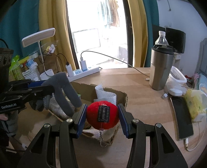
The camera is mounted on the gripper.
> From where the camera sits, does the brushed-steel tumbler at x=160, y=71 lie nearer than the spot at x=124, y=50?
[1] No
[2] Yes
[2] Yes
> From where the camera sits, does the red felt ball at x=95, y=116 lie nearer than the light wood-grain table at x=142, y=103?
[1] Yes
[2] No
[1] Yes
> From where the camera sits, does the spot at x=117, y=88 lie nearer than the spot at x=62, y=70?
[1] No
[2] Yes
[2] Yes
> From where the camera sits, does the spot at x=93, y=67 lie nearer than the spot at x=156, y=96?
[1] Yes
[2] No
[2] No
